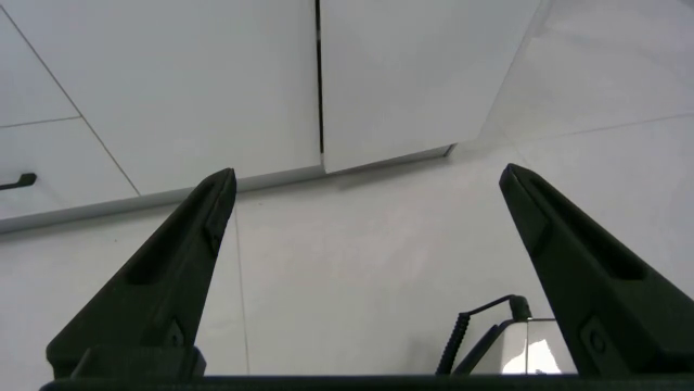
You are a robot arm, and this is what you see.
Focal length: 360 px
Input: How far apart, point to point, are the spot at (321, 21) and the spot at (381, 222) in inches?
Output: 18.3 inches
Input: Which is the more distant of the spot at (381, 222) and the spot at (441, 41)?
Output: the spot at (381, 222)
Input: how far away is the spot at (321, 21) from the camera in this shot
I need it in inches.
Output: 20.4 inches
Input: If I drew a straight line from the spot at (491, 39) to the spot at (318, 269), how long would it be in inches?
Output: 21.9 inches
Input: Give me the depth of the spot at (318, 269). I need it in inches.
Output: 30.0 inches
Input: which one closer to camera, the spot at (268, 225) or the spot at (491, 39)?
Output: the spot at (491, 39)
